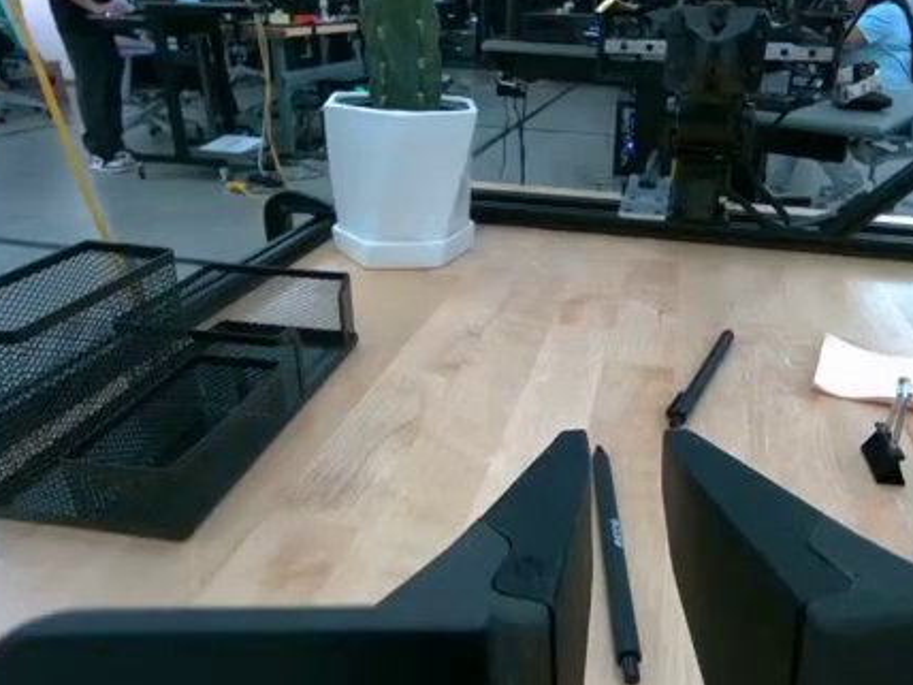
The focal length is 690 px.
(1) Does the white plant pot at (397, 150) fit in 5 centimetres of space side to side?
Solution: No.
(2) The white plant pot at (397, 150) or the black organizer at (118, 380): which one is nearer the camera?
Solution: The black organizer, by the look of it.
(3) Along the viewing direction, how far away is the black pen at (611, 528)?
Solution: 32.1 centimetres from the camera.
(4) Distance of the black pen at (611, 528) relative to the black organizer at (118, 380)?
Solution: I'd say 25.9 centimetres.
